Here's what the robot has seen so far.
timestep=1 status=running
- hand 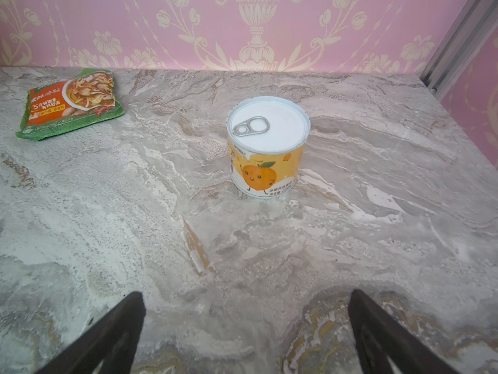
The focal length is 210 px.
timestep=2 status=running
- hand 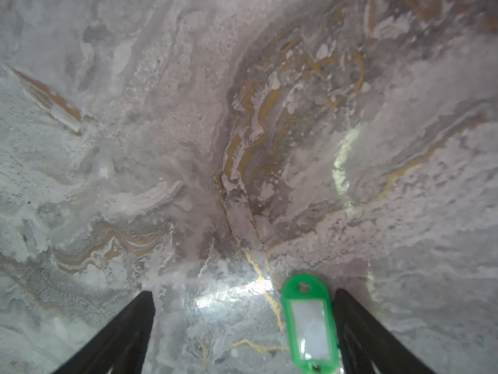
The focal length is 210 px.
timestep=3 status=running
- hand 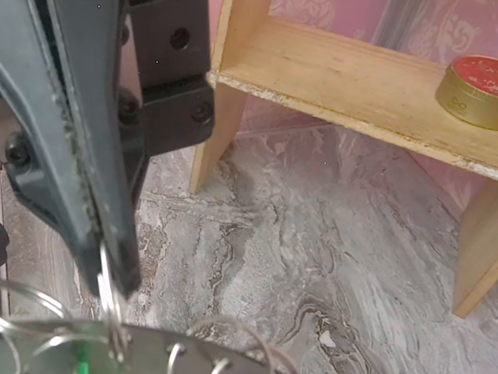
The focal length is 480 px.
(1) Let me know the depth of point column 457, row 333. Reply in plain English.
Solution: It's about 73.0 cm away.
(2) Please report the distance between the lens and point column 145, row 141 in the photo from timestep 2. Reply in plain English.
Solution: I'd say 10.2 cm.
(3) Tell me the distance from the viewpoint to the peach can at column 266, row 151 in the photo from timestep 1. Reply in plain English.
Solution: Maybe 16.9 cm.
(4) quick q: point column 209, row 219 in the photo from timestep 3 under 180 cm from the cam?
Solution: yes
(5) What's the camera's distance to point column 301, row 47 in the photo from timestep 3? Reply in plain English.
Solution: That's 73.8 cm.
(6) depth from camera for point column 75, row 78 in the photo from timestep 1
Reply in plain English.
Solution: 31.6 cm.
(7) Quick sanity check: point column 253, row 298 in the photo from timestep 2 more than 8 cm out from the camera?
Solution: yes
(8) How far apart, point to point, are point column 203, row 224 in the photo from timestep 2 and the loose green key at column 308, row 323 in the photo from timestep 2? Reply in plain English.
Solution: The distance is about 6.8 cm.
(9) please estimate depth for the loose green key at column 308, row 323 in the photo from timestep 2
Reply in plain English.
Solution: Maybe 10.4 cm.
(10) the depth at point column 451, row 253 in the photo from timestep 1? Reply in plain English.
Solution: 18.5 cm or so.
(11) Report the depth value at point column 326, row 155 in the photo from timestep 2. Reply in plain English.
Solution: Maybe 8.9 cm.
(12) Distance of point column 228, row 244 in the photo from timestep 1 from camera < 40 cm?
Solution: yes
